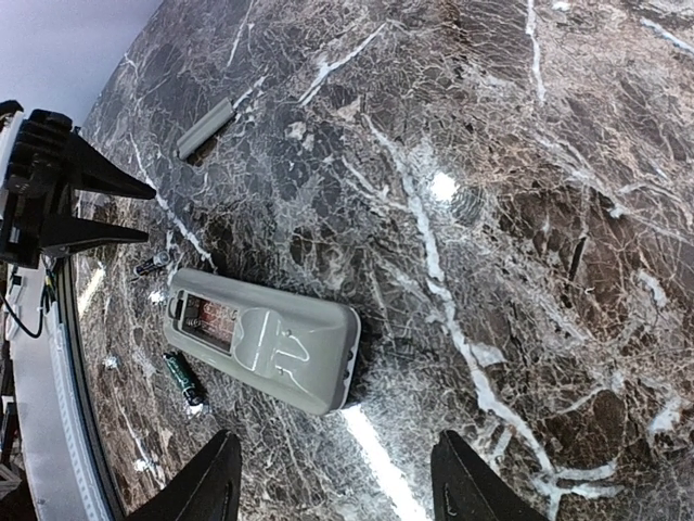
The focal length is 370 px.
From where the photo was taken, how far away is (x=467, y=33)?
15.5 centimetres

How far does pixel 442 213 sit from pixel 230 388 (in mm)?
147

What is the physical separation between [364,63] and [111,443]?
37.2 cm

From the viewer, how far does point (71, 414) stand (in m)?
0.34

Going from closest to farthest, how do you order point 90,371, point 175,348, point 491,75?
point 491,75 → point 175,348 → point 90,371

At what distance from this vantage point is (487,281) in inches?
5.26

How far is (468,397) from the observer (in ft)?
0.42

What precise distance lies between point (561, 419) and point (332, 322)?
0.10m

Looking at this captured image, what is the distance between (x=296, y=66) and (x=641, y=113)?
0.20 metres

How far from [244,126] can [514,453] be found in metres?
0.24

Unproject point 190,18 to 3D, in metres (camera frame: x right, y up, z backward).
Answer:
(-0.173, 0.286, -0.352)

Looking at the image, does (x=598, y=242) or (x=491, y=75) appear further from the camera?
(x=491, y=75)

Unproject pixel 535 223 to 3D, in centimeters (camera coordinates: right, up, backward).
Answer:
(7.5, 1.4, -12.7)

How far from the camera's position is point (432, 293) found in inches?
5.72

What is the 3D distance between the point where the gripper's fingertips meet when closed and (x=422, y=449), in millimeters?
58

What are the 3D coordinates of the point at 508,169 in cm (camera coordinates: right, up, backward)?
(6.9, 3.7, -13.6)

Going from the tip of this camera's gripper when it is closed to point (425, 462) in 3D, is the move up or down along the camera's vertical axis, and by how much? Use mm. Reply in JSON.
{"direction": "down", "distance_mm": 29}

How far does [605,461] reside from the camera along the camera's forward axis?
94 millimetres

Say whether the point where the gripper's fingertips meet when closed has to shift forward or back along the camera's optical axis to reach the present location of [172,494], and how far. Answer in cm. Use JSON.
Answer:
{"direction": "back", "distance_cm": 3.4}

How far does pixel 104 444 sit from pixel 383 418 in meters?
0.30

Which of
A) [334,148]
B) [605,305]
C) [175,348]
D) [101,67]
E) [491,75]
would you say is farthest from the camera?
[101,67]

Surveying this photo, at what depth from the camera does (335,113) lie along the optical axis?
0.19 metres

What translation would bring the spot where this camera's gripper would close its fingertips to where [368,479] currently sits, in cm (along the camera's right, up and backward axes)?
(1.3, -4.3, -5.0)

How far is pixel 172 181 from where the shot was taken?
27.5 cm

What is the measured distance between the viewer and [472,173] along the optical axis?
14.4cm

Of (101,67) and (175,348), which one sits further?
(101,67)

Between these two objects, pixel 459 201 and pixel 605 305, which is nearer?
pixel 605 305
